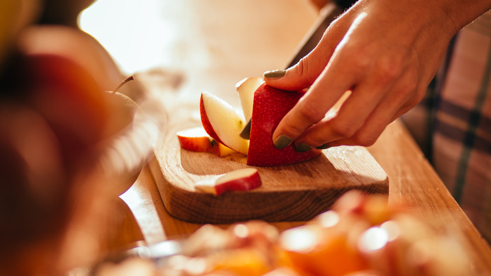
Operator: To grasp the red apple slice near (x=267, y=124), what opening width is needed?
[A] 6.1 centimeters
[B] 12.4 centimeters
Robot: A
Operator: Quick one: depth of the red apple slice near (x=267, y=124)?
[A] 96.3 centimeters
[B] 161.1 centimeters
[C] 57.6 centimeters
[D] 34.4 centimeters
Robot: C
